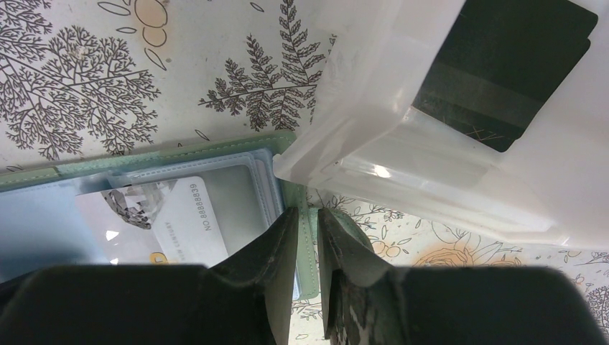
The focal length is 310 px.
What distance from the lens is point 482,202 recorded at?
6.14 inches

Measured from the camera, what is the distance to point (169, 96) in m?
0.122

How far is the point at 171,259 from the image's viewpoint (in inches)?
5.79

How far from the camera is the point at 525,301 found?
1.22 inches

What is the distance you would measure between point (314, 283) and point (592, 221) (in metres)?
0.166

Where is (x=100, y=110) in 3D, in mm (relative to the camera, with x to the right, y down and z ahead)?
(-82, -26, 122)

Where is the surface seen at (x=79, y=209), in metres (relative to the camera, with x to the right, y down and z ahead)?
(-0.097, 0.014, 0.130)

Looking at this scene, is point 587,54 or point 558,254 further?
point 558,254

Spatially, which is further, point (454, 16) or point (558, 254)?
point (558, 254)

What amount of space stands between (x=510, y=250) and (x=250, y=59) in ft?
0.597

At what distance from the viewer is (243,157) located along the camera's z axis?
0.431 ft

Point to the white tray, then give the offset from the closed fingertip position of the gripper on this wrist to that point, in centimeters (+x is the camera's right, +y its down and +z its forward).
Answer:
(402, 144), offset (4.3, -3.3, -1.0)

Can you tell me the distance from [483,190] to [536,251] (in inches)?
2.93

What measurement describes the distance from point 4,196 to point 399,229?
7.21 inches

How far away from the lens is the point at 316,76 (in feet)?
0.408

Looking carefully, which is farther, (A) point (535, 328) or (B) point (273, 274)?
(B) point (273, 274)

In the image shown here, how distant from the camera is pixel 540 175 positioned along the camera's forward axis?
15.8cm

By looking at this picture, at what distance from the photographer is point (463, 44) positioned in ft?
0.394

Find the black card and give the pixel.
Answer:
(505,65)
